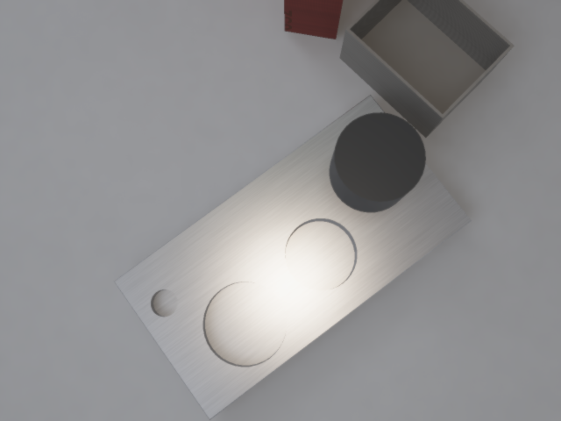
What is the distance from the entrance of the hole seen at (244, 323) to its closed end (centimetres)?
0.8 cm
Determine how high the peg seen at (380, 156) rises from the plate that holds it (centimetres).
3.8 cm
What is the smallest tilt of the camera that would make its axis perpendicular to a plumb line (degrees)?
81 deg
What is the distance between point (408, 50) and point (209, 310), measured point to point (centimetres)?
19.7 cm
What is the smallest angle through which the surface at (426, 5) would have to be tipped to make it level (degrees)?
90 deg
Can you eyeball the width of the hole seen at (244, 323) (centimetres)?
4.6 cm
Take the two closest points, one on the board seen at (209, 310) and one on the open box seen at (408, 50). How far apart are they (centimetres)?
1.0 cm
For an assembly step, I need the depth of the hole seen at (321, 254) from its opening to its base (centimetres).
1.4 cm
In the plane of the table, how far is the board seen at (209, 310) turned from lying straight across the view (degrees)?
37 deg
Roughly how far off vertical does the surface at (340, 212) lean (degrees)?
90 deg
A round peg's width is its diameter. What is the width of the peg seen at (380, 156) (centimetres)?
4.6 cm
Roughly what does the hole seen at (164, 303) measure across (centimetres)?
1.5 cm
